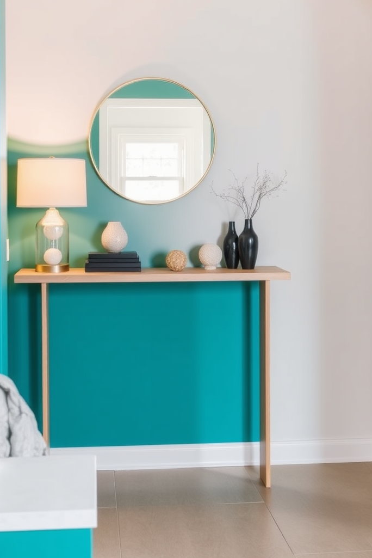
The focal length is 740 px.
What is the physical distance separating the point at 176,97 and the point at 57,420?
1631 millimetres

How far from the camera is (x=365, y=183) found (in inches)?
142

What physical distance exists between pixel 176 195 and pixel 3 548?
2.20 meters

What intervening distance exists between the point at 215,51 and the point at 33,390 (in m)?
1.82

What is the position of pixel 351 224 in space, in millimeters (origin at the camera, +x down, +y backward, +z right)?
(-268, -3623, 812)

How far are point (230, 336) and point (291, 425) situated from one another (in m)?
0.54

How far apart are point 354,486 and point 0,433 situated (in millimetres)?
2011

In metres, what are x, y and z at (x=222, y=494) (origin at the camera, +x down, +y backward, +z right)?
(0.94, -3.28, 0.16)

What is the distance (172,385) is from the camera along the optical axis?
3.61m

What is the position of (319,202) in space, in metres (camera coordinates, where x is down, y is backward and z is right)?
(-0.38, -3.60, 0.65)

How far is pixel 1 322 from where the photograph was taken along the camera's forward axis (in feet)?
6.99

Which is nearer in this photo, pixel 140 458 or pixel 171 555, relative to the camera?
pixel 171 555

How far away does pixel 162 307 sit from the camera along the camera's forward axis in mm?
3578

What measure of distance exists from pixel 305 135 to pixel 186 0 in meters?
0.86

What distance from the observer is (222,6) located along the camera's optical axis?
11.4 feet

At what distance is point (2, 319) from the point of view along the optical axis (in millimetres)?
2161

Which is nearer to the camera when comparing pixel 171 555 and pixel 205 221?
pixel 171 555

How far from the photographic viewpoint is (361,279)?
3.65 m

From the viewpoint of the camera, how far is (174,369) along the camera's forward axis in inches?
142

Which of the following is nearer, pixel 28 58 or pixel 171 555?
pixel 171 555

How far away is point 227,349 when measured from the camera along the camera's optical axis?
361 centimetres
